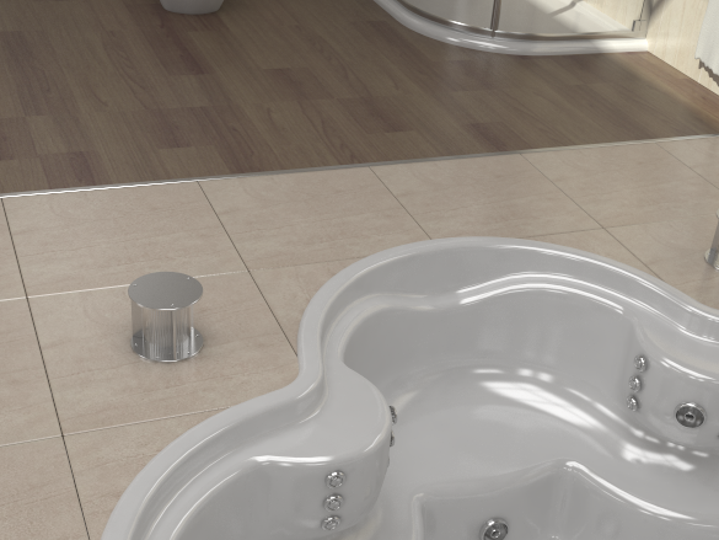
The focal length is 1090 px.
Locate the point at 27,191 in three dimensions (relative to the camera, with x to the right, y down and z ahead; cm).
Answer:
(-85, -20, 288)

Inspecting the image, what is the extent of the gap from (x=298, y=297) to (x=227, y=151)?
802 mm

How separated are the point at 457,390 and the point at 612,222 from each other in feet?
2.11

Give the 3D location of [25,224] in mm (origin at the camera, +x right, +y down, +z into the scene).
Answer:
(-812, -108, 2732)

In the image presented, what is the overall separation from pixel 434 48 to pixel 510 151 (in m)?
0.93

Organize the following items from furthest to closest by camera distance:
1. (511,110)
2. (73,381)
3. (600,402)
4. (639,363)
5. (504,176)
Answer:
(511,110) > (504,176) > (600,402) > (639,363) > (73,381)

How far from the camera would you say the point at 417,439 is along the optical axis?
2.73m

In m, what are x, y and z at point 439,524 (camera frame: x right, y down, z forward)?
(0.19, 0.62, 2.61)

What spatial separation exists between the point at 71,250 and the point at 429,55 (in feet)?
6.08

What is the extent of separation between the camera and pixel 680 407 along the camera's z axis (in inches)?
98.8

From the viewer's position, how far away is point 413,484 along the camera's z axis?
102 inches

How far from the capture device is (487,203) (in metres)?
3.04

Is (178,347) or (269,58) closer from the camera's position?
(178,347)

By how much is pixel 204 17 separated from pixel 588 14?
1.45m

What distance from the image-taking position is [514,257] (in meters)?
2.81

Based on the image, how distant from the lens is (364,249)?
9.04 ft

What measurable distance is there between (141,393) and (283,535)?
0.40m

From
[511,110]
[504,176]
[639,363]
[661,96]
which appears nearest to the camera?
[639,363]

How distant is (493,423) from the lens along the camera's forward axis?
9.23 feet

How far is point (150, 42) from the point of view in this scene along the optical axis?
3.92 m

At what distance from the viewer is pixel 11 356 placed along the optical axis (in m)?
2.26

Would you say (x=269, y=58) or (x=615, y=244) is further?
(x=269, y=58)

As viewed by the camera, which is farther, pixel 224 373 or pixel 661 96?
pixel 661 96
